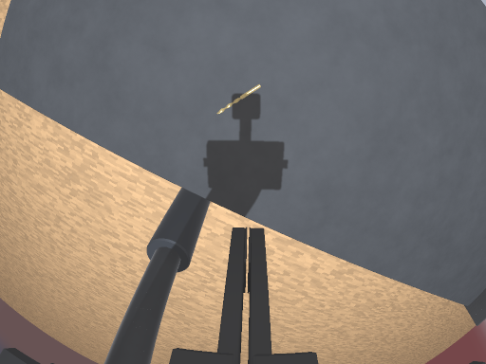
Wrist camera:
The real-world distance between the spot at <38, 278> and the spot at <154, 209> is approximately 1897 millimeters.
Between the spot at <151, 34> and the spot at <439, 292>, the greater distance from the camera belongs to the spot at <439, 292>.
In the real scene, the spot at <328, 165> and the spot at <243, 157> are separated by 132 millimeters, point to point.
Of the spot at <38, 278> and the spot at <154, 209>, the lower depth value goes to the spot at <154, 209>.
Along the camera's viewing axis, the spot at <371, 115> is 317 millimeters out.
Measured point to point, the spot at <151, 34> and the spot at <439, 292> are 937 millimeters apart.
